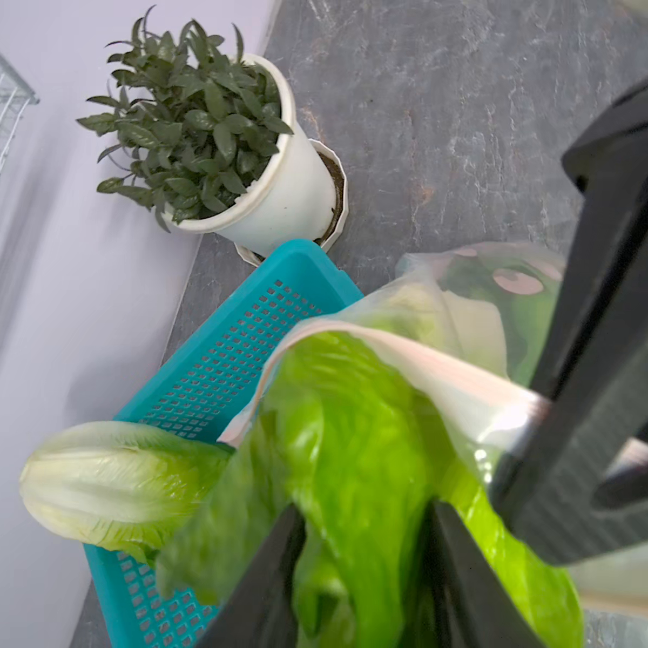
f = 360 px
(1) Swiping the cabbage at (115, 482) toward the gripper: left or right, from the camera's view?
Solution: Right
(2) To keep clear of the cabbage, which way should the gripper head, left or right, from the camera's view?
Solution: Right
